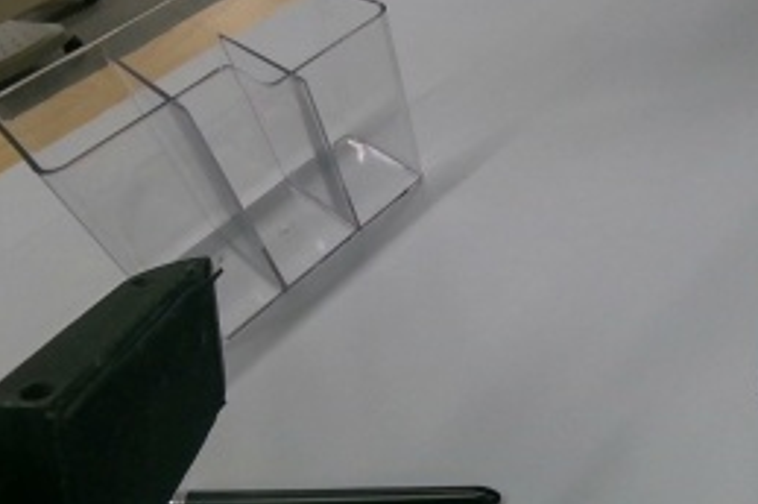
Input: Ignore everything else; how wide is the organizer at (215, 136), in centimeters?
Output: I'd put it at 12.8 cm.
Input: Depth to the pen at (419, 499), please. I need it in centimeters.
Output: Roughly 19.7 cm.
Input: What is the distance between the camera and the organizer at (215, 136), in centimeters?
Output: About 20.4 cm.
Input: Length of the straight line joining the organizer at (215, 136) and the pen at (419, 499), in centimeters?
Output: ~13.2 cm
